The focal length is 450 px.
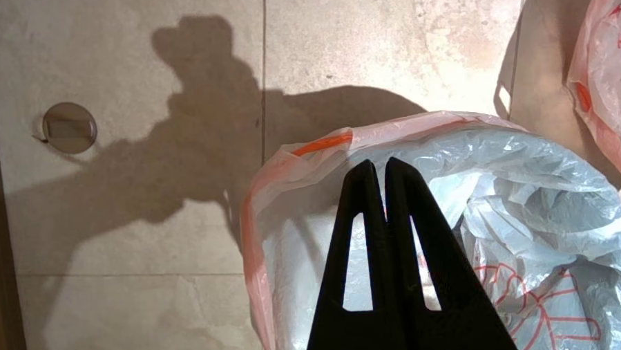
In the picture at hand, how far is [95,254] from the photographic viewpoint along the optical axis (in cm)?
58.1

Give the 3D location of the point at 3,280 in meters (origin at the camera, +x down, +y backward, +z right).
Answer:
(0.129, -0.565, -0.372)

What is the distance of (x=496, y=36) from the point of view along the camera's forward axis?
54.2 centimetres

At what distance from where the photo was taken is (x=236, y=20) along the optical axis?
537 mm

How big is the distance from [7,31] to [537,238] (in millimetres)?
594

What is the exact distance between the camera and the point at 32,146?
55.6cm

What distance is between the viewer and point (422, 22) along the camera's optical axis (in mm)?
540

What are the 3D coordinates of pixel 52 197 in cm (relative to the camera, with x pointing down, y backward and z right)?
(2.8, -56.7, -31.4)

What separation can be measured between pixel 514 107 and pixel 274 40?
0.307 metres

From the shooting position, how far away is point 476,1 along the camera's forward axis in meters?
0.537

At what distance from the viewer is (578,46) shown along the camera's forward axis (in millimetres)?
515

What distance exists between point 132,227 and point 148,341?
15.8 cm

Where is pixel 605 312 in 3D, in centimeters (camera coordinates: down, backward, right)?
(9.8, -30.4, 21.1)

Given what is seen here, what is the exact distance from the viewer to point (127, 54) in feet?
1.774

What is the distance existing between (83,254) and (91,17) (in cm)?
28.5

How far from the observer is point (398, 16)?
0.539 meters

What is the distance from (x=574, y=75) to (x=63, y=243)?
2.176 feet

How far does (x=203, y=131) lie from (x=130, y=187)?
0.113 m
